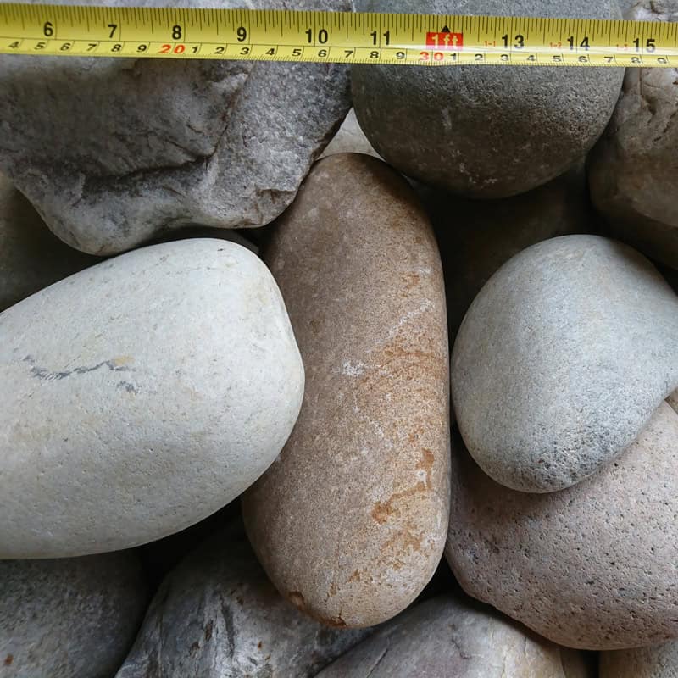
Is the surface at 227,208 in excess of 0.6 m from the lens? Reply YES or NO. NO.
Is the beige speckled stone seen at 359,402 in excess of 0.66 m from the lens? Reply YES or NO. NO.
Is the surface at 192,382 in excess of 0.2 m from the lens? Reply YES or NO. YES.
